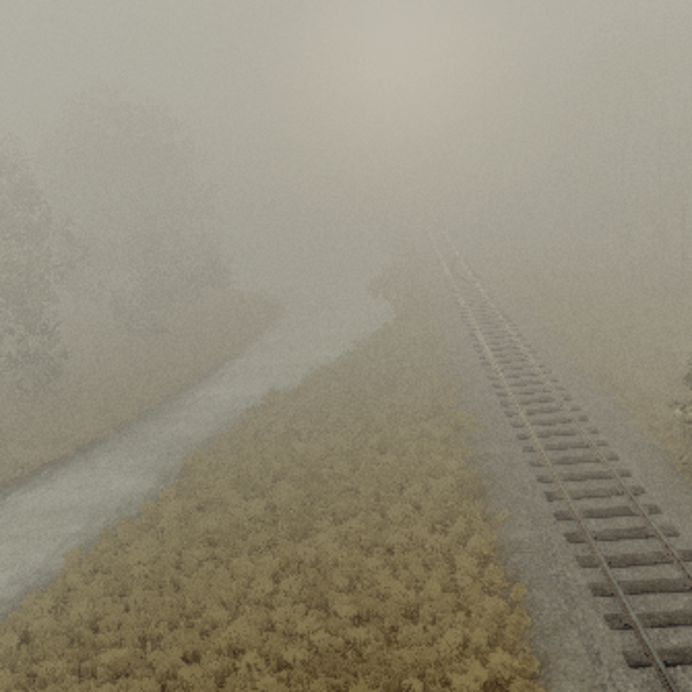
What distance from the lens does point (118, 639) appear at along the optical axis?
15715 millimetres

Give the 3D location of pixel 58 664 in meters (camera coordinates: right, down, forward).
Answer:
(-6.42, 6.98, 14.92)

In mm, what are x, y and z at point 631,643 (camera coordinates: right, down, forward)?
(5294, 5521, 13617)

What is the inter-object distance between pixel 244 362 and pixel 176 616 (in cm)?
2302

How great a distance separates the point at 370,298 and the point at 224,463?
29.1 meters

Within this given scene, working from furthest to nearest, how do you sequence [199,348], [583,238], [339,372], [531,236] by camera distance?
[531,236] → [583,238] → [199,348] → [339,372]

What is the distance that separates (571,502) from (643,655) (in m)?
5.18

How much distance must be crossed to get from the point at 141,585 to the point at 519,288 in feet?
113

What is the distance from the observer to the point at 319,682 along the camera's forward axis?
46.1 ft

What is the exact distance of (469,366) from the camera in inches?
1208

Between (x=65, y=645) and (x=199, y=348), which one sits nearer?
(x=65, y=645)

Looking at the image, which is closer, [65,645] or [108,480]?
[65,645]

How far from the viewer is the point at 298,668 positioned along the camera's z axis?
48.3 ft

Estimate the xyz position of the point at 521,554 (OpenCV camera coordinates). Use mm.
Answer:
(4132, 4921, 16915)

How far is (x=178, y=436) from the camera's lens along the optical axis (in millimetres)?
28716

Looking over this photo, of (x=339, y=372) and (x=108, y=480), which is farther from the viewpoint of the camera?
(x=339, y=372)

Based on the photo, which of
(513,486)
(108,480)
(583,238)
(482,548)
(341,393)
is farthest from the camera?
(583,238)

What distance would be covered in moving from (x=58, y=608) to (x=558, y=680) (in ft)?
39.7
